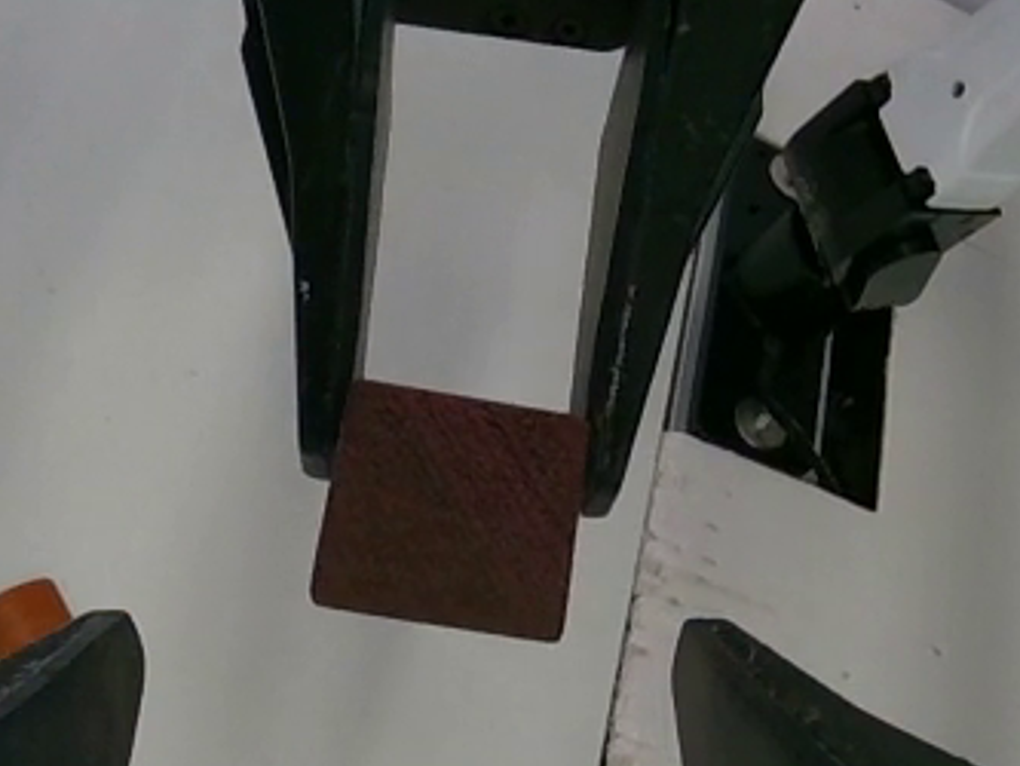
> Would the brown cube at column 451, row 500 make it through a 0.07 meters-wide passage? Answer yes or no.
Yes.
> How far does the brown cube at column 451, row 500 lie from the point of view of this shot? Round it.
The brown cube at column 451, row 500 sits about 6 inches away.
